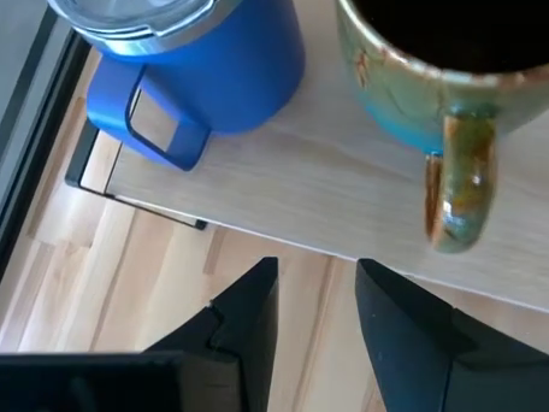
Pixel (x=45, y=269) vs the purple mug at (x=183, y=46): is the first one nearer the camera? No
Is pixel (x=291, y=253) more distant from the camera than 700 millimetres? No
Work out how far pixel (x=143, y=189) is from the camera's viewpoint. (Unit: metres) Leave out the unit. 0.265
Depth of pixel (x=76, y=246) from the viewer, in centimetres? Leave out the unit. 44.7
